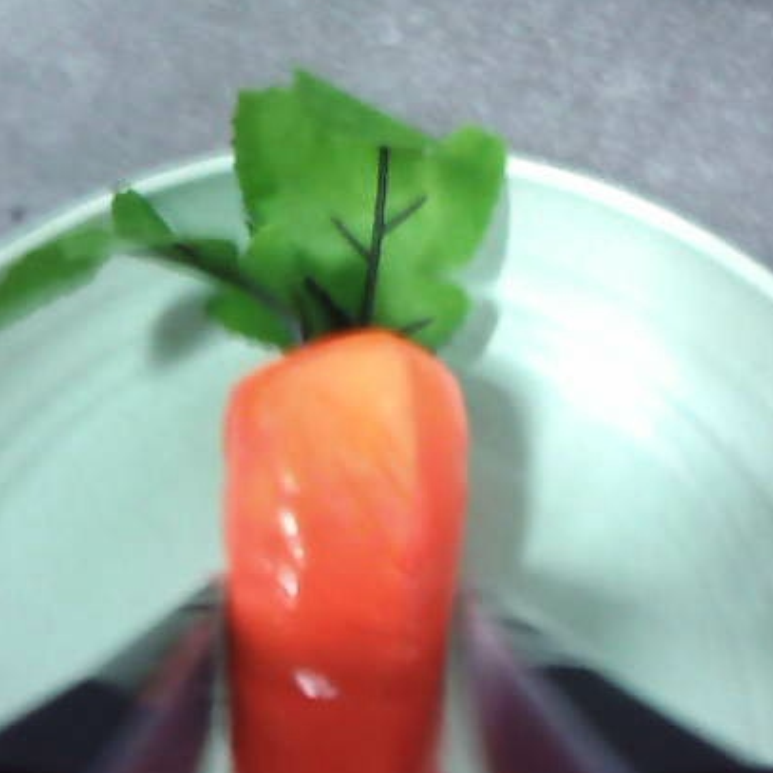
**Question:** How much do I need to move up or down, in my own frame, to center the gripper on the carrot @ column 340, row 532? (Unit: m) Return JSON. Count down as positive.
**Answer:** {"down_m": -0.018}

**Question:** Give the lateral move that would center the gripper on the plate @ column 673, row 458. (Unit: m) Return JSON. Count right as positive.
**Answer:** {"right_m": 0.057}

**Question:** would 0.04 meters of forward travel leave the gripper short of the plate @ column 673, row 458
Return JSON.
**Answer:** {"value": false}

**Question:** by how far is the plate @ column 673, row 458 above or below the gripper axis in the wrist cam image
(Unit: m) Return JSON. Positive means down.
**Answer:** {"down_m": -0.014}

